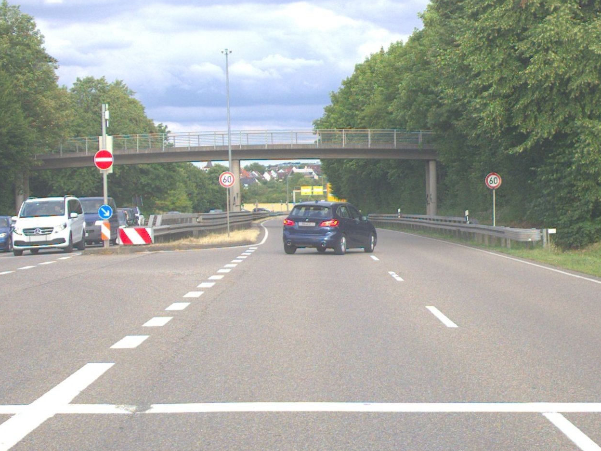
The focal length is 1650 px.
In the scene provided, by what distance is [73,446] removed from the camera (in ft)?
33.7

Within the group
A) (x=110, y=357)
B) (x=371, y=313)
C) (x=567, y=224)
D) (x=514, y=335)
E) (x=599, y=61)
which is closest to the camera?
(x=110, y=357)

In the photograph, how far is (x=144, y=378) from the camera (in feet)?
46.2

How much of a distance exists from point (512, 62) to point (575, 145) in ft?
12.2

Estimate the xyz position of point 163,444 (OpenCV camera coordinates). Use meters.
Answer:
(-0.86, 1.37, 10.38)

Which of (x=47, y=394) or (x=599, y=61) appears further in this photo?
(x=599, y=61)

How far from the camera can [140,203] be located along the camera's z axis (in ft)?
162

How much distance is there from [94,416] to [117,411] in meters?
0.26

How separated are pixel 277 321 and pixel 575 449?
427 inches

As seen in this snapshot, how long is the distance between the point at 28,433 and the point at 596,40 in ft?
143

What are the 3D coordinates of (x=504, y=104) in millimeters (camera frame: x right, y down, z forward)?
(6672, -3931, 53889)

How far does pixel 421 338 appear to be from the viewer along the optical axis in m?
18.2

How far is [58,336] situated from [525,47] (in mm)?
37917

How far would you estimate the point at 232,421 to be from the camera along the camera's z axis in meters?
11.3

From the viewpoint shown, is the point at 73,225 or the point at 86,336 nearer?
the point at 86,336

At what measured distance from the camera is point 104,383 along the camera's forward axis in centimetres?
1371

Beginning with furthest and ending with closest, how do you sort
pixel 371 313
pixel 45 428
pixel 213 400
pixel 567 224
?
pixel 567 224 → pixel 371 313 → pixel 213 400 → pixel 45 428

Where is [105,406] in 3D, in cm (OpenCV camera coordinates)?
(-144, 133, 1221)

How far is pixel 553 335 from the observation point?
61.3ft

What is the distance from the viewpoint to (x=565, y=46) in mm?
52898

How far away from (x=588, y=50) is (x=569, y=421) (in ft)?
139

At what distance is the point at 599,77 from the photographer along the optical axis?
5214cm

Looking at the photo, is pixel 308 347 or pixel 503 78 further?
pixel 503 78
